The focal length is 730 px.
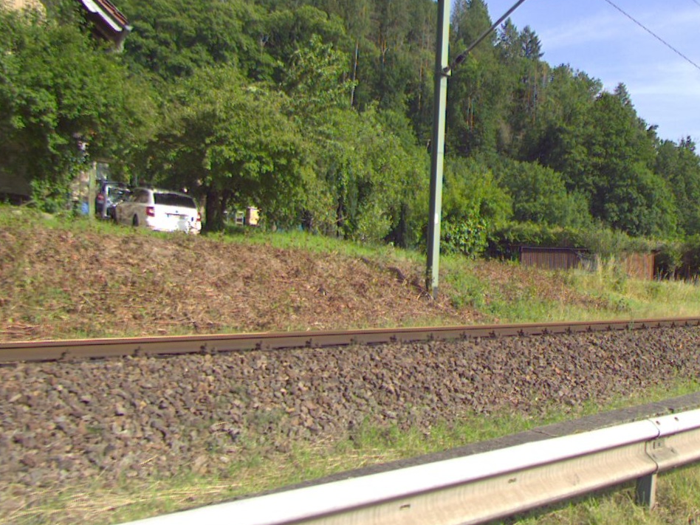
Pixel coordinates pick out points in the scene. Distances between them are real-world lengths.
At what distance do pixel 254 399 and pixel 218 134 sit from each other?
50.8 ft

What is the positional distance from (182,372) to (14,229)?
773 cm

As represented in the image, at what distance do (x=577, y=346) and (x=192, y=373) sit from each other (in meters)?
5.49

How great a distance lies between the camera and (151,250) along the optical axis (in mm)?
13899

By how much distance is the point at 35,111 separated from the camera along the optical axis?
16067 mm

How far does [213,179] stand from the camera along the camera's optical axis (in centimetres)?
2254

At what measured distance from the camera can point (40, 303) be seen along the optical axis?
1123 cm

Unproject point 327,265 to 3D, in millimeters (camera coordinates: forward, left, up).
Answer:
(16268, 468, -77)

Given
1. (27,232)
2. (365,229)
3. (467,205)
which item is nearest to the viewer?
(27,232)

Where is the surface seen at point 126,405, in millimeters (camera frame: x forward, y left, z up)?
(5399, 1599, -997)

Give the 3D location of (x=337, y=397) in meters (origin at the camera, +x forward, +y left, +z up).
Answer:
(6.37, 0.10, -1.14)

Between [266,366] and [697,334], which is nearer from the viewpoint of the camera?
[266,366]

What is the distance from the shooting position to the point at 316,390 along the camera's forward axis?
639cm

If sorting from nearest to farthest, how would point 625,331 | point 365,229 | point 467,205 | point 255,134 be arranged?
1. point 625,331
2. point 255,134
3. point 467,205
4. point 365,229

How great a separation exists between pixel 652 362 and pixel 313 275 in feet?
23.9

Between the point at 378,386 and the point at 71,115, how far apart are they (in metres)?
11.4

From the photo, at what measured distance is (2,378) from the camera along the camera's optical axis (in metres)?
5.28

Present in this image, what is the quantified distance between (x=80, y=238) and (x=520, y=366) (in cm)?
860

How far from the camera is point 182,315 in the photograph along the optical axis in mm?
11994

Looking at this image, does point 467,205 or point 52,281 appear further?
point 467,205

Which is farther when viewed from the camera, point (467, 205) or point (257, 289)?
point (467, 205)

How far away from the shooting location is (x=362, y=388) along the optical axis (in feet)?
21.6

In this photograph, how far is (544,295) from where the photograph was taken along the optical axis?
1963 centimetres
